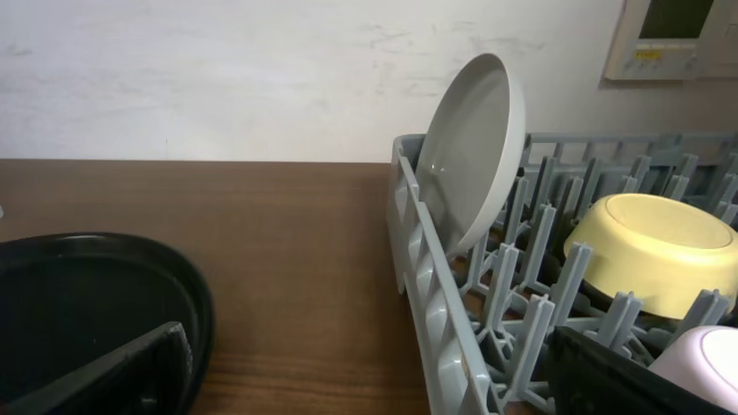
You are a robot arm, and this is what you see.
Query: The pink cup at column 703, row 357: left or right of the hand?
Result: The pink cup at column 703, row 357? right.
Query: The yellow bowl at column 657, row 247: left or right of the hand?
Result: The yellow bowl at column 657, row 247? right.
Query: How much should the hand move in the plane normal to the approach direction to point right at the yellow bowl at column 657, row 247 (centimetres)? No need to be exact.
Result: Go 20 cm right and 6 cm down.
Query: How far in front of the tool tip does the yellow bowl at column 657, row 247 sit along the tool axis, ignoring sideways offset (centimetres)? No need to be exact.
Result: Still 15 cm.
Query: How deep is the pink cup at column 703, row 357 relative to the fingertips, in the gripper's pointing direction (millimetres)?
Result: 48 mm from the fingertips.
